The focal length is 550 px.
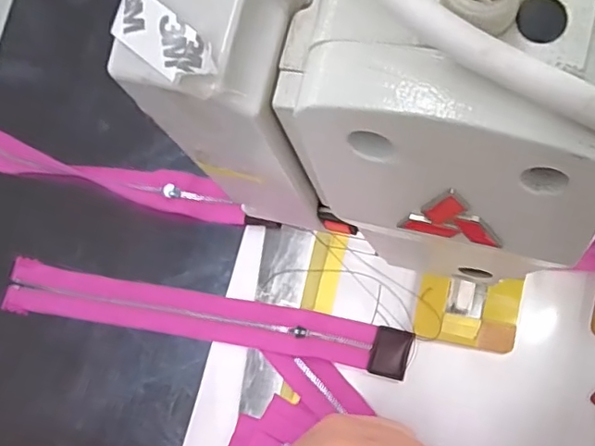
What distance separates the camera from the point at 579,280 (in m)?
0.357

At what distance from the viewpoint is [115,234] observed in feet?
1.458

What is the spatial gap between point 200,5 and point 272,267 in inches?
9.90

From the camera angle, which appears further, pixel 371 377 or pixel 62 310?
pixel 62 310

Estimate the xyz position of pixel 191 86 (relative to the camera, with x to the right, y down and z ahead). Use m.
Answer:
(-0.027, -0.035, 0.171)

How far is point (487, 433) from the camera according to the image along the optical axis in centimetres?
34.3

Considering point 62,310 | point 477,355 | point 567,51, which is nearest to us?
point 567,51

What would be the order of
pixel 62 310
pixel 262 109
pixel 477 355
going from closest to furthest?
pixel 262 109
pixel 477 355
pixel 62 310

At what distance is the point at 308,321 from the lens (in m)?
0.386

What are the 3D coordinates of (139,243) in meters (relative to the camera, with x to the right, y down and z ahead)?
(-0.113, 0.021, 0.442)

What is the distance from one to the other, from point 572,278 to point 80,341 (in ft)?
1.182

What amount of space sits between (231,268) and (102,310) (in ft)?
0.328

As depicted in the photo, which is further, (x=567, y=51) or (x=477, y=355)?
(x=477, y=355)

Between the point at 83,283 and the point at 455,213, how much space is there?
1.089 ft

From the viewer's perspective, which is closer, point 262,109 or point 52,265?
point 262,109

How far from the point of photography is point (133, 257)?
1.456 feet

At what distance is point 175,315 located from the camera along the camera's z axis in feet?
1.360

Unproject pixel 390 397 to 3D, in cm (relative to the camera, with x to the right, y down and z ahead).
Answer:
(6.6, 12.3, 36.2)

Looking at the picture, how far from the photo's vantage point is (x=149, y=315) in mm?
420

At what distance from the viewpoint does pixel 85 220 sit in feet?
1.460

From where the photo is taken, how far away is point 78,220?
17.57 inches

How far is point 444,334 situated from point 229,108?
247mm

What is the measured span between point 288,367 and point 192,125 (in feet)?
0.766
